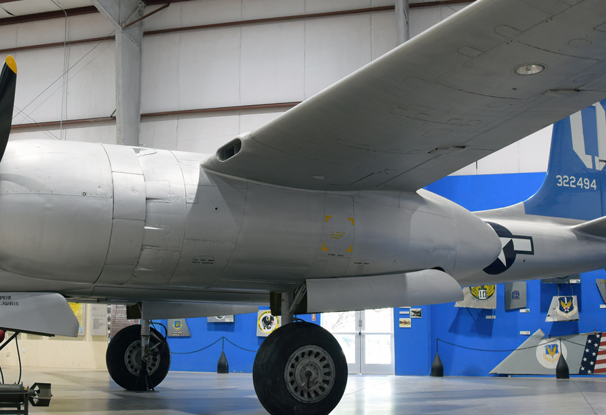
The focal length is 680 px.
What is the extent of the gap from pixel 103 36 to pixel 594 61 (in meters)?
18.0

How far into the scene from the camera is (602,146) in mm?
11468

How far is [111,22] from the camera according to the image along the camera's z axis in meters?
19.9

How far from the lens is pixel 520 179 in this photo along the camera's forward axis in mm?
17474

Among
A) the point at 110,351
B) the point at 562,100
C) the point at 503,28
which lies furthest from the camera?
the point at 110,351

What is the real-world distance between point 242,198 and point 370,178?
135 cm

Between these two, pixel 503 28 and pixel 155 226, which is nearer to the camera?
pixel 503 28

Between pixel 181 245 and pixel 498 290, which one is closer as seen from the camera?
pixel 181 245

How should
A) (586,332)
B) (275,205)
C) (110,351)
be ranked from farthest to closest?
1. (586,332)
2. (110,351)
3. (275,205)

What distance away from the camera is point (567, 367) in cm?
1571

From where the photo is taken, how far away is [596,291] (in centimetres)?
1645

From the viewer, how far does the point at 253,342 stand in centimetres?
1823

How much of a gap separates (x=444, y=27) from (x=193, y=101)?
16018 mm

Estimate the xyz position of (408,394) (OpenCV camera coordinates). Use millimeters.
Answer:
(1678, 3006, 10962)

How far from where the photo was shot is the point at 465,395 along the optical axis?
10867 mm

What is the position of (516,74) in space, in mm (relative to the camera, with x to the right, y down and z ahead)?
(1585, -987, 5215)

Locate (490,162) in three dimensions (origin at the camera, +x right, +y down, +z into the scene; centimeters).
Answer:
(491, -116, 1829)

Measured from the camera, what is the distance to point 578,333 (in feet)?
53.6

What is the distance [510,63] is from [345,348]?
1417cm

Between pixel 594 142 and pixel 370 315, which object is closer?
pixel 594 142

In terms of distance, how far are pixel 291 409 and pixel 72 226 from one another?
2.78 metres

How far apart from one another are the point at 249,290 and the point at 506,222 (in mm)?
3821

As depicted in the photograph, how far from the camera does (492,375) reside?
1646 cm
